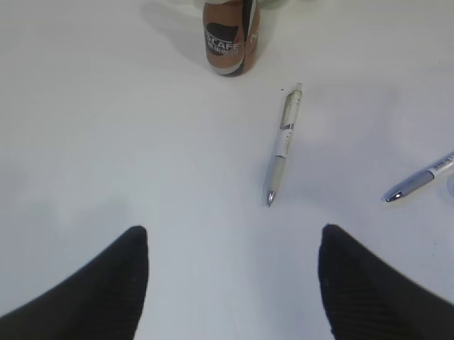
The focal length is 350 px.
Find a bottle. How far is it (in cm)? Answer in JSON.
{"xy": [230, 20], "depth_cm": 32.1}
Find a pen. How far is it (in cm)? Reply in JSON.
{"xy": [294, 98], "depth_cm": 38.7}
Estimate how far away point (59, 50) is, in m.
0.418
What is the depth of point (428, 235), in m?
0.346
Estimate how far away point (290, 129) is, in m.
0.374
